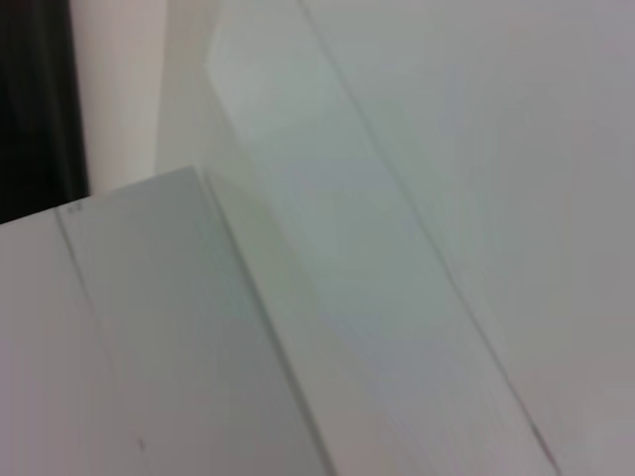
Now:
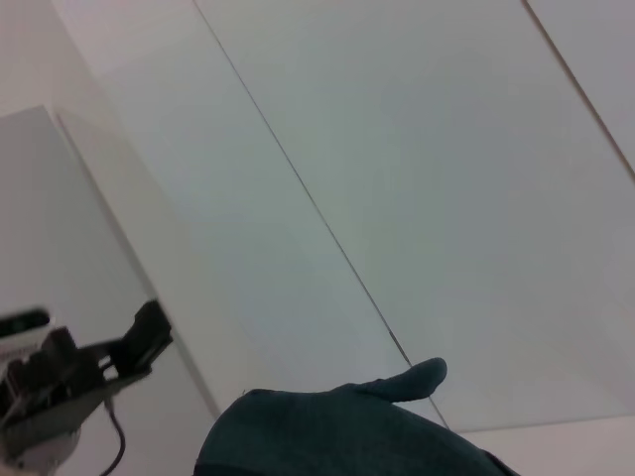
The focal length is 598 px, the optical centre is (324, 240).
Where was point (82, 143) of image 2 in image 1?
[225, 202]
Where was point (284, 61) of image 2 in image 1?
[427, 137]
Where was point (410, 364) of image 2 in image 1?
[559, 467]
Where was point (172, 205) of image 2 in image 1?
[305, 268]
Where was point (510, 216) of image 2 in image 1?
out of view
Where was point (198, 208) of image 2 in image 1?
[331, 274]
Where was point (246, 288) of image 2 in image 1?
[375, 358]
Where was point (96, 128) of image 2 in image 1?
[239, 189]
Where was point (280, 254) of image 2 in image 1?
[413, 328]
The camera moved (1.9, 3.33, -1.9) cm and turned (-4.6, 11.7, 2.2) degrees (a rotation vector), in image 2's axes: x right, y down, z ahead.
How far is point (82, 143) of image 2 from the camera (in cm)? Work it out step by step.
Same point in image 1: (225, 202)
Lens distortion: small
Without the rotation = (225, 202) rotated by (4.6, -11.7, -2.2) degrees = (89, 156)
Parallax in y = 156 - 143 = 13 px
Pixels from centre = 156 - 240 = -84 px
Depth = (focal length * move down - pixels from centre * move ahead) / parallax = (598 * 3.33 - (-84) * (-1.9)) / 13 = (1991.34 - 159.6) / 13 = 1831.74 / 13 = 140.9 cm
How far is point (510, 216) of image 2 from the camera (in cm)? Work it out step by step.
Same point in image 1: out of view, so can't triangulate
Estimated depth ~ 54.5 cm
